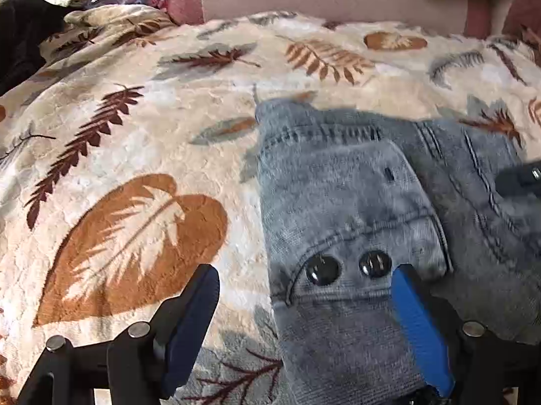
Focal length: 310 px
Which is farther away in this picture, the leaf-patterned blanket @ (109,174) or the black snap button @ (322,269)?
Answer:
leaf-patterned blanket
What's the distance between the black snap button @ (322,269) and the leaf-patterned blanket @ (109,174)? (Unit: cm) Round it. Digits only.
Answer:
20
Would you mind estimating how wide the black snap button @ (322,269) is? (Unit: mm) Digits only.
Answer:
14
